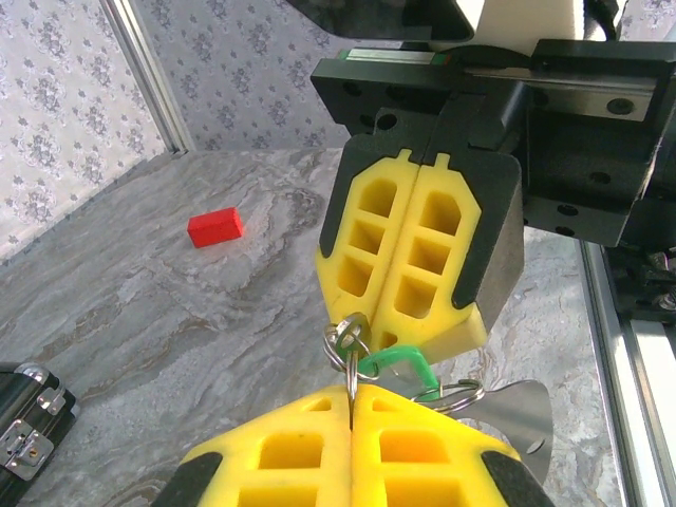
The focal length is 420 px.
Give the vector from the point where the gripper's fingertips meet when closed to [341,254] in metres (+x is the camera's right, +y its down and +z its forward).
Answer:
(-0.002, -0.035, 0.029)

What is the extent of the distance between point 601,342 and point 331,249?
0.951 feet

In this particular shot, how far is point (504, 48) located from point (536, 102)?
0.018 meters

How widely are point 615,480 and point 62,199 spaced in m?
0.774

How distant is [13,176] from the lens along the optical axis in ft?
1.939

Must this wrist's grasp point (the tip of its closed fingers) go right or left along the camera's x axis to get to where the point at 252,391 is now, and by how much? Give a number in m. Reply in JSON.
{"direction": "left", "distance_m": 0.075}

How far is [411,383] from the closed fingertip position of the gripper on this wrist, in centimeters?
2.8

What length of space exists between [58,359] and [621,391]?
1.603ft

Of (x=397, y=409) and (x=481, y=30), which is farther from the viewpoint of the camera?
(x=481, y=30)

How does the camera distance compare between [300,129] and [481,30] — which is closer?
[481,30]

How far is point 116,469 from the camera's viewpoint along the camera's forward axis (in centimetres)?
30.3

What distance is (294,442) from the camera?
72mm

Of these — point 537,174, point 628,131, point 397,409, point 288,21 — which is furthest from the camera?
point 288,21

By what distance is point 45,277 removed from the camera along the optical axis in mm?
527

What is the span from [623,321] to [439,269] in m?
0.295

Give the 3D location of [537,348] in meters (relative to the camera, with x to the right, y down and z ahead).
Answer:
(0.152, 0.073, 0.323)

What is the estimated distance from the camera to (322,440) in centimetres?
6.9

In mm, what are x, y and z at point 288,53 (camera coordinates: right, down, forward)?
(-92, -340, 699)

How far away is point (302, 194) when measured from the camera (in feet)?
1.894

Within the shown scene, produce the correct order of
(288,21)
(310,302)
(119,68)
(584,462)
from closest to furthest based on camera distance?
(584,462) < (310,302) < (288,21) < (119,68)

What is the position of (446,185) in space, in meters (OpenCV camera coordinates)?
(0.027, -0.018, 0.108)

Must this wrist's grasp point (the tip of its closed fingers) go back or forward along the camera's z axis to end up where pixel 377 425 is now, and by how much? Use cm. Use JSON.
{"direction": "back", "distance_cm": 2.1}

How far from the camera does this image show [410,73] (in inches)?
4.76

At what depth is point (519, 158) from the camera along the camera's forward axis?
122 millimetres

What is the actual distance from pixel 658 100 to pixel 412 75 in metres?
0.061

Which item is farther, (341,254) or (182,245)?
(182,245)

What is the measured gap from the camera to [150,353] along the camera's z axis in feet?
1.279
